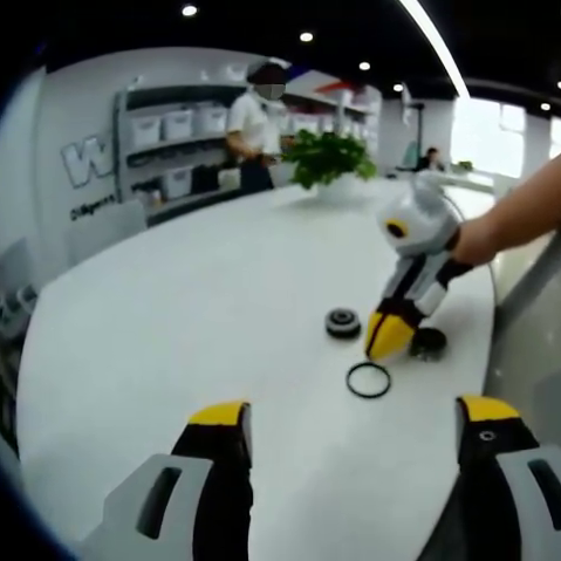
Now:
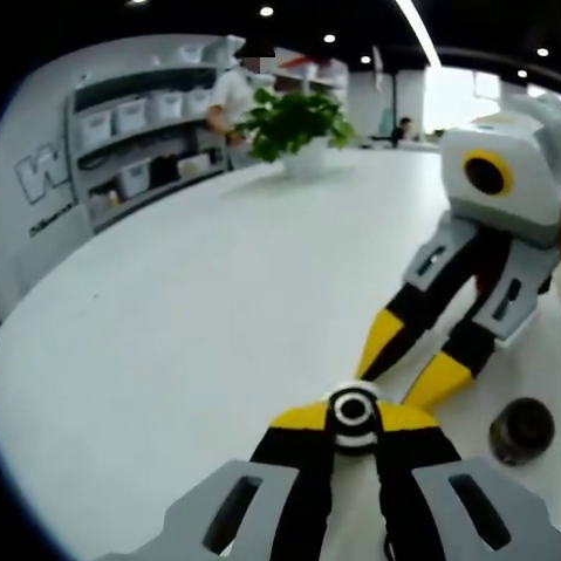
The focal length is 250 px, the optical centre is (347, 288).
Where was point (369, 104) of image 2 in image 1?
[400, 132]
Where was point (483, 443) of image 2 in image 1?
[406, 347]
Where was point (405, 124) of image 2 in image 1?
[432, 154]
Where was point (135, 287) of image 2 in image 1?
[210, 266]
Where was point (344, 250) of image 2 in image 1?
[354, 257]
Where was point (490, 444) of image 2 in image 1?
[410, 348]
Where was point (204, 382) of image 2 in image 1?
[269, 311]
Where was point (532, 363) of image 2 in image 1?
[451, 322]
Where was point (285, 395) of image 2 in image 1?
[312, 316]
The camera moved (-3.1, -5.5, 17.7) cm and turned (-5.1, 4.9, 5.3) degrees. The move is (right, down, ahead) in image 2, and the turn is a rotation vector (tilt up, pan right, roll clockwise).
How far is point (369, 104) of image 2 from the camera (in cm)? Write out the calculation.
In image 1: (400, 132)
Lens distortion: too large to triangulate
Depth by eye ≈ 374.6 cm
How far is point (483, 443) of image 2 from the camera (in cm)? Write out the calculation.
In image 1: (406, 347)
Lens distortion: too large to triangulate
Depth by eye ≈ 11.2 cm
